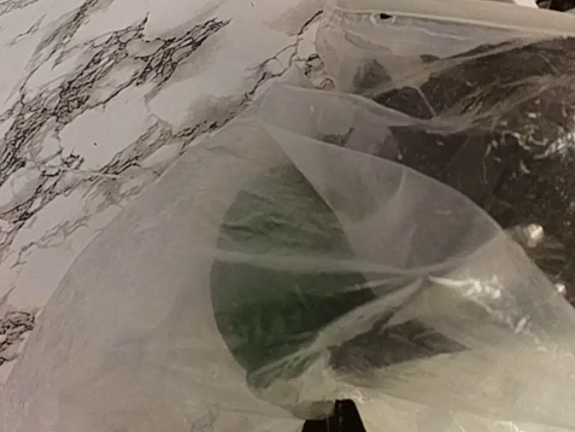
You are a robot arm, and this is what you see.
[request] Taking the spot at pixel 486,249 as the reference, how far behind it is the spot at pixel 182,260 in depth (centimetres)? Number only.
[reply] 11.7
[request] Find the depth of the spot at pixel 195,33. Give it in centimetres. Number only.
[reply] 23.3
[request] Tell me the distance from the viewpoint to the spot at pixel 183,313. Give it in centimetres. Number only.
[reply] 17.6
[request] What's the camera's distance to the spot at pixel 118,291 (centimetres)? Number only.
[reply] 18.5
